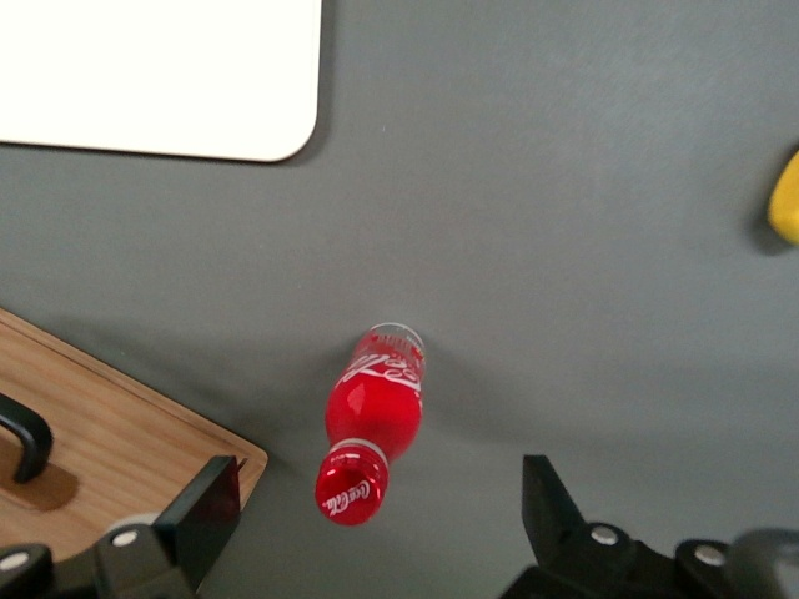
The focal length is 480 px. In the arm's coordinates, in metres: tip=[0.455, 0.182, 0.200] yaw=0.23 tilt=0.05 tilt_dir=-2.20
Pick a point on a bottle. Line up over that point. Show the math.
Bottle: at (372, 412)
Where the gripper would land: (397, 358)
Error right in the image ≈ -0.010 m
Error up in the image ≈ -0.015 m
Image right, in the arm's axes = (cos(yaw), sin(yaw)) = (cos(0.23), sin(0.23)) = (0.974, 0.228)
Image up, in the arm's axes = (-sin(yaw), cos(yaw)) = (-0.228, 0.974)
Move = error right × image right + error up × image up = -0.010 × (0.974, 0.228) + (-0.015) × (-0.228, 0.974) = (-0.006, -0.017) m
Goal = tip + move = (0.455, 0.182) + (-0.006, -0.017) = (0.449, 0.165) m
Length of the move = √((-0.006)² + (-0.017)²) = 0.018 m
Lined up already (within 0.02 m)? 0.018 < 0.02, so yes
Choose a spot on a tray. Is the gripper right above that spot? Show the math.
Tray: at (161, 87)
Where the gripper would land: (397, 358)
Error right in the image ≈ -0.165 m
Error up in the image ≈ 0.174 m
Image right, in the arm's axes = (cos(yaw), sin(yaw)) = (cos(0.23), sin(0.23)) = (0.974, 0.228)
Image up, in the arm's axes = (-sin(yaw), cos(yaw)) = (-0.228, 0.974)
Move = error right × image right + error up × image up = -0.165 × (0.974, 0.228) + 0.174 × (-0.228, 0.974) = (-0.200, 0.132) m
Goal = tip + move = (0.455, 0.182) + (-0.200, 0.132) = (0.255, 0.314) m
Length of the move = √((-0.200)² + 0.132²) = 0.240 m
Lined up (within 0.02 m)? 0.240 ≥ 0.02, so no
